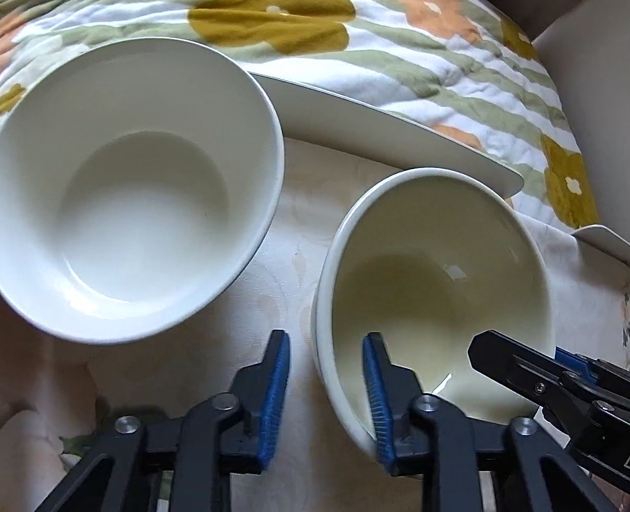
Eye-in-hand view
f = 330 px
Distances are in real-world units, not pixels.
point-to-point distance the spot at [147, 409]–the spot at [215, 295]:
8 cm
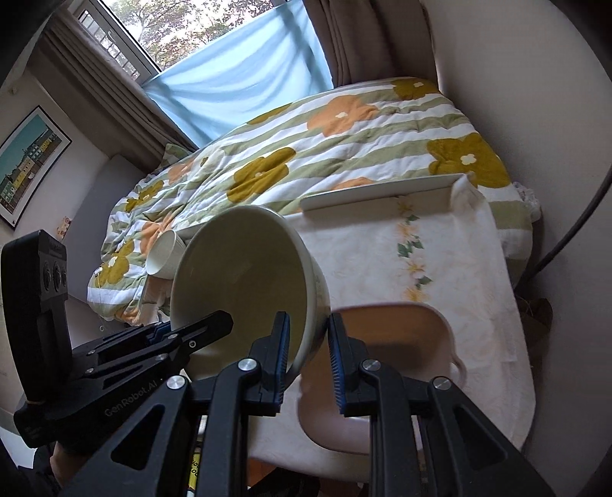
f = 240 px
point-to-point distance the spot at [449, 318]–the spot at [205, 278]:
25 cm
